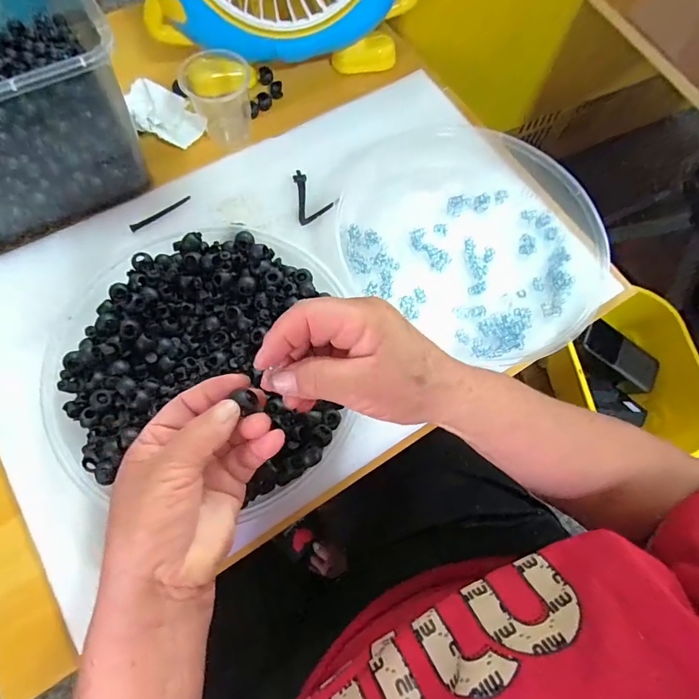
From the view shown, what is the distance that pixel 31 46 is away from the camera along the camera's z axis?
478mm

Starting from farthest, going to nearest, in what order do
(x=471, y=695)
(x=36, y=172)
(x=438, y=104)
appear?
(x=438, y=104) → (x=36, y=172) → (x=471, y=695)

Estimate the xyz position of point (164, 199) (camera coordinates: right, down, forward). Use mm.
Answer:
(-181, -146, 417)

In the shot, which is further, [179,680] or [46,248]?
[46,248]

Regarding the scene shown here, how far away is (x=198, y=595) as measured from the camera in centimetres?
22.2

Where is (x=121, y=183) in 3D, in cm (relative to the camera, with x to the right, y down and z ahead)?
(-21.7, -15.7, 40.6)

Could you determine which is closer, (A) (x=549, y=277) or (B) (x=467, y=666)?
(B) (x=467, y=666)

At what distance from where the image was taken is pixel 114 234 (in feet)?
1.295

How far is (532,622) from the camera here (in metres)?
0.202

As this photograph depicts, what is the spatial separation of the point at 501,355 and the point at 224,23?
41.7 centimetres

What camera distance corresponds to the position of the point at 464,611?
0.220 metres

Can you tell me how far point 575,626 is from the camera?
192 millimetres

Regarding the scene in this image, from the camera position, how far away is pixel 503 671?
0.186m

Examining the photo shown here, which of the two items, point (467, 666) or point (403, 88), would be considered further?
point (403, 88)

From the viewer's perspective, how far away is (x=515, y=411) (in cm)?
25.3

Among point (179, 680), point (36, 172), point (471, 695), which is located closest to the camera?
point (471, 695)

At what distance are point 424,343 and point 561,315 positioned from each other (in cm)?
22.1

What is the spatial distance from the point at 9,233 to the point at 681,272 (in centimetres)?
127.0

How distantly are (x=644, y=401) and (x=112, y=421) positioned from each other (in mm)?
790

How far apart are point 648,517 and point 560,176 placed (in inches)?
12.25

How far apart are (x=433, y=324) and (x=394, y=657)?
244 mm

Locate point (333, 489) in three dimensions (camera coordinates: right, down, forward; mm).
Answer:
(-13, 113, 345)

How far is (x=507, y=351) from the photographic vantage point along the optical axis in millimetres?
369
